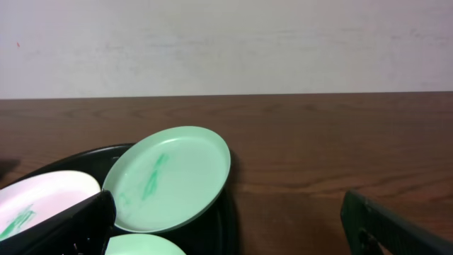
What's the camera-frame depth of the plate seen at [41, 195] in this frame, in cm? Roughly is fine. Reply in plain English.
As far as I can tell, the plate seen at [41, 195] is 34 cm from the camera.
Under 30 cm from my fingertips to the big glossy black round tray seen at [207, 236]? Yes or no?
yes
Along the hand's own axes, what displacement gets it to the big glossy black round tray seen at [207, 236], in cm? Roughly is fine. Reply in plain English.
The TCP reaches the big glossy black round tray seen at [207, 236] after a tool-frame translation of 2 cm to the left, 15 cm down and 11 cm forward.
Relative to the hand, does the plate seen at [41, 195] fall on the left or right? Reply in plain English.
With respect to the fingers, the plate seen at [41, 195] is located on the left.
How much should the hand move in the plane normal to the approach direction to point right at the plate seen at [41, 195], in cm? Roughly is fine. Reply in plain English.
In the tool frame, pointing the fingers straight at the plate seen at [41, 195] calls for a shift of 27 cm to the left and 16 cm down.
